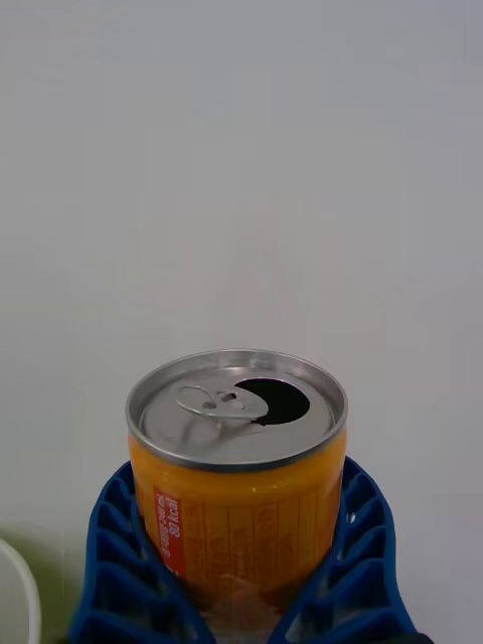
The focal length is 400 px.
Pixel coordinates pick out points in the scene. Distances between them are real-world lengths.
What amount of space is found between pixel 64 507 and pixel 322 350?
0.214 m

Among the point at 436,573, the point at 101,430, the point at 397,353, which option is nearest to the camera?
the point at 397,353

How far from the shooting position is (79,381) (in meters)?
0.229

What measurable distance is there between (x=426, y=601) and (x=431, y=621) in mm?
27

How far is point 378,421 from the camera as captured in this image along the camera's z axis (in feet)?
0.746

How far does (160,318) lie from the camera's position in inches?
8.41

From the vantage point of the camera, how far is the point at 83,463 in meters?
0.256

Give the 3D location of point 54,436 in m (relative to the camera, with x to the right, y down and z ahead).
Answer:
(-0.115, 0.070, 0.248)

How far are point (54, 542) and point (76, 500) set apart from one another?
0.175 ft

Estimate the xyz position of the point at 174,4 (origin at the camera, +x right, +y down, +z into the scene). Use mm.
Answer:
(-27, -136, 166)

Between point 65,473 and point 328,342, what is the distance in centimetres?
19.3

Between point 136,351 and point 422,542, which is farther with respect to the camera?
point 422,542

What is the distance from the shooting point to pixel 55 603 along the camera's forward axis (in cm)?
29.7

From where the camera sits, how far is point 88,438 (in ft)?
0.808

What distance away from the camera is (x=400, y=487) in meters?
0.246

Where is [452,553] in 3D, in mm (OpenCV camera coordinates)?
(149, 158, 270)

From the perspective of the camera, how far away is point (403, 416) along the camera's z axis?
0.225m

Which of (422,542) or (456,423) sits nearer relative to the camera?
(456,423)

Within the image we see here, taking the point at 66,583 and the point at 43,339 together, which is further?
the point at 66,583

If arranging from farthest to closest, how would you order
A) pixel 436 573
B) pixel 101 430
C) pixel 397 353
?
1. pixel 436 573
2. pixel 101 430
3. pixel 397 353

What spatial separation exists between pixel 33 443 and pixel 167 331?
0.123 m

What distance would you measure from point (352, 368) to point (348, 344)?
0.014 metres

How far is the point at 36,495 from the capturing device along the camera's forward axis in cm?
27.4
